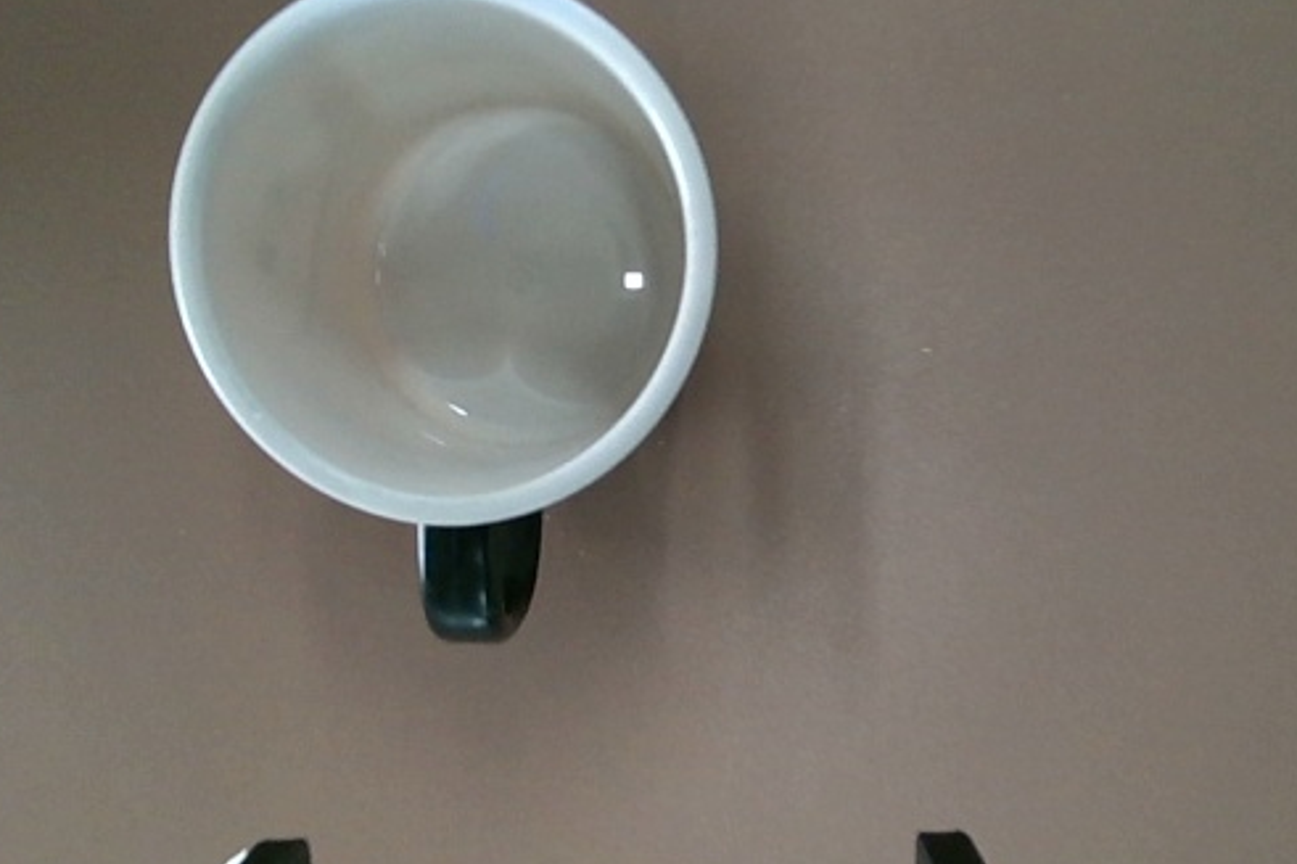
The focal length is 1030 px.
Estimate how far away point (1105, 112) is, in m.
0.255
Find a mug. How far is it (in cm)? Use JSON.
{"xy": [442, 215], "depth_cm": 25.9}
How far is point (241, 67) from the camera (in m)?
0.172
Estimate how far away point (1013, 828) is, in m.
0.276
